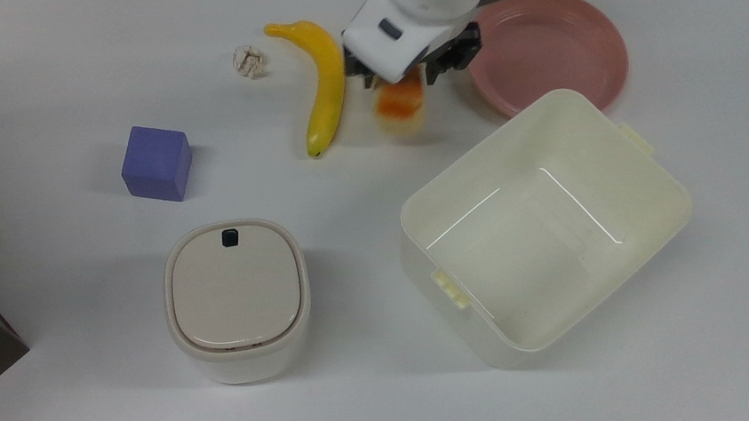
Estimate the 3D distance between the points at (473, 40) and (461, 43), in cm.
1.5
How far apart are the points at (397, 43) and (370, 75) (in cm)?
17.7
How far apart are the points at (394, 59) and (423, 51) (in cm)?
2.8
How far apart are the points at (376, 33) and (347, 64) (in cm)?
13.8
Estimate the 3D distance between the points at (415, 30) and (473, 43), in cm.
14.2
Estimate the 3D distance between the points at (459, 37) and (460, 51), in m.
0.017
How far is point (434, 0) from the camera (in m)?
0.641
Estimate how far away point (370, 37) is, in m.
0.679
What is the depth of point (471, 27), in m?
0.801
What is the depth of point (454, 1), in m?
0.646
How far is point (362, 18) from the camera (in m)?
0.681
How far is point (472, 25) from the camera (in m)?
0.802
